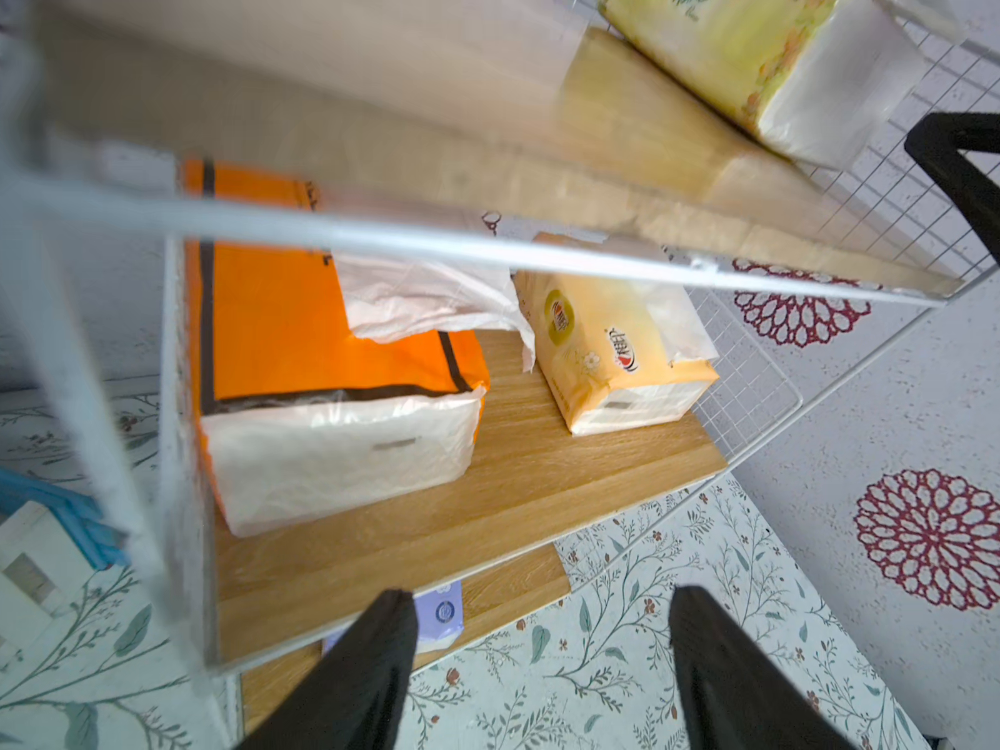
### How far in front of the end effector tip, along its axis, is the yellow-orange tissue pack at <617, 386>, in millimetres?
134 mm

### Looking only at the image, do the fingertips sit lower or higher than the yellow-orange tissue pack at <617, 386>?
lower

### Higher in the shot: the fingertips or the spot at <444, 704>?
the fingertips

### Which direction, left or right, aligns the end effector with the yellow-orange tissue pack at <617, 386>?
right

